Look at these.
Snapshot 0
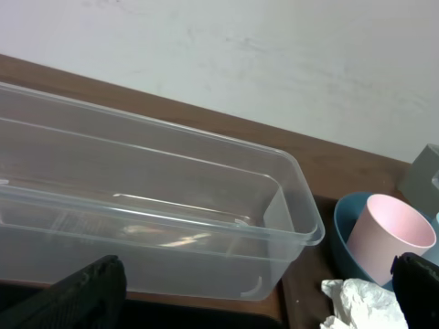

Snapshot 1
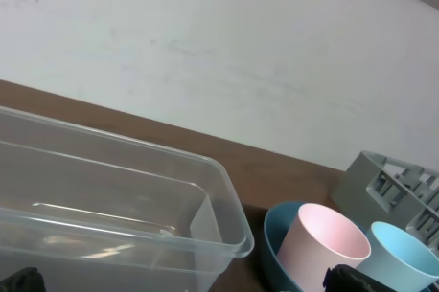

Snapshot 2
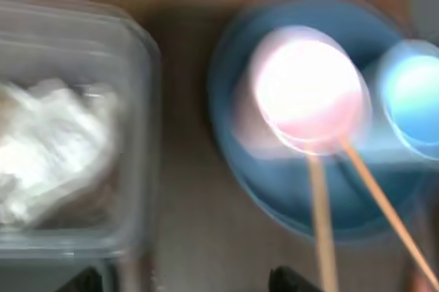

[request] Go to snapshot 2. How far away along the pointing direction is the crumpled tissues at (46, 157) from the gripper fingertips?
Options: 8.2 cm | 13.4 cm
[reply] 13.4 cm
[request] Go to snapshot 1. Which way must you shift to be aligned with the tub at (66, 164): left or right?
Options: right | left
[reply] left
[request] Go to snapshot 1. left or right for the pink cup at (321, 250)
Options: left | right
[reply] right
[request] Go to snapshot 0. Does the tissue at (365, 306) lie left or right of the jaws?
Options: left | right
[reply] right
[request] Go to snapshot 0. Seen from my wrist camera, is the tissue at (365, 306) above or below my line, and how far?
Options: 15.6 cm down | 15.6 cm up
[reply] 15.6 cm down
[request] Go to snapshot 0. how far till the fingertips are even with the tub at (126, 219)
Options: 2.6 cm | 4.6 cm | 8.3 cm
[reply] 8.3 cm
